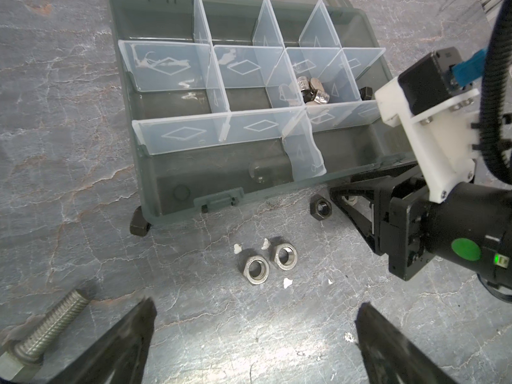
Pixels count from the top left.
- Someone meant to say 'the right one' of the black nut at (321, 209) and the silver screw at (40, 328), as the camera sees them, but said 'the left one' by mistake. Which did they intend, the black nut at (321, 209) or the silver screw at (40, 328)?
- the black nut
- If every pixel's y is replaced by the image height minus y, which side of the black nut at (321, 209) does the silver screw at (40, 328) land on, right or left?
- left
